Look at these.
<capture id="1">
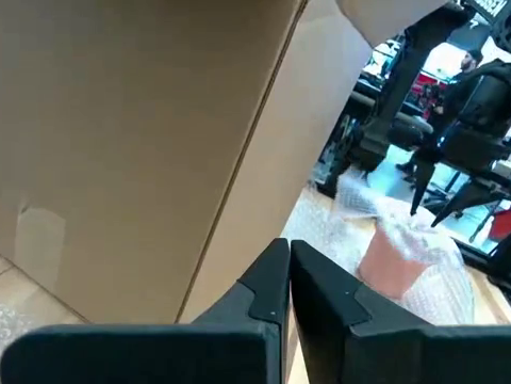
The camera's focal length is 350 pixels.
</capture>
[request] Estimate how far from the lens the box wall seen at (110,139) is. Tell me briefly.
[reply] Maybe 20.6 centimeters.
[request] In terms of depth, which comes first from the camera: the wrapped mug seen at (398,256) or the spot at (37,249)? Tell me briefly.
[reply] The spot at (37,249), by the look of it.
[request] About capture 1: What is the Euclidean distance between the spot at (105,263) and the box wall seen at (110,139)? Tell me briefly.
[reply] About 8.7 centimeters, straight-line.
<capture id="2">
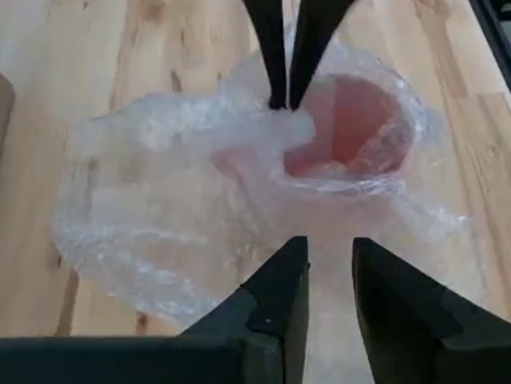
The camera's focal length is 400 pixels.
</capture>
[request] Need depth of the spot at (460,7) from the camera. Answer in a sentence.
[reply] It's 39.2 centimeters away.
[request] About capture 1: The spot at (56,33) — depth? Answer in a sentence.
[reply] The camera is 20.3 centimeters from the spot at (56,33).
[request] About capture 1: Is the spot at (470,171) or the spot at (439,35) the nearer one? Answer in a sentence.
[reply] It looks like the spot at (470,171) is nearer.
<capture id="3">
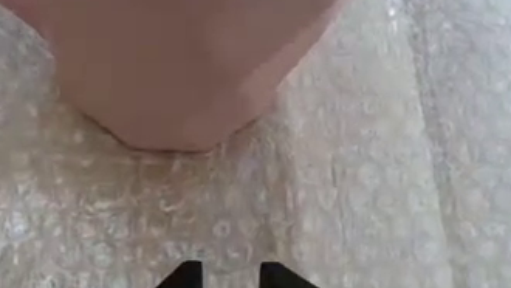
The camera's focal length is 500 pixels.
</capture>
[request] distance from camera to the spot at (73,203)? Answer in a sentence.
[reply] I'd estimate 14.3 centimeters.
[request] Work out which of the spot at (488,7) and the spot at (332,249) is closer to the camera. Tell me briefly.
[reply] the spot at (332,249)
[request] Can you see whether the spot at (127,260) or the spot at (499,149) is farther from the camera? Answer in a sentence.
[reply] The spot at (499,149) is further away.
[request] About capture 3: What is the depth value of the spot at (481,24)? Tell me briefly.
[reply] About 21.0 centimeters.
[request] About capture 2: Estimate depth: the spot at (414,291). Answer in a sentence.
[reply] That's 7.1 centimeters.
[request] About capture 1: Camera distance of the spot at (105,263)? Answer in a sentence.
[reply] It's roughly 23.7 centimeters from the lens.
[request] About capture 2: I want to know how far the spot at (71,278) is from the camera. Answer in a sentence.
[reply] That's 31.1 centimeters.
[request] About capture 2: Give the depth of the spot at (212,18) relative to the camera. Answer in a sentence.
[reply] It's 43.1 centimeters away.
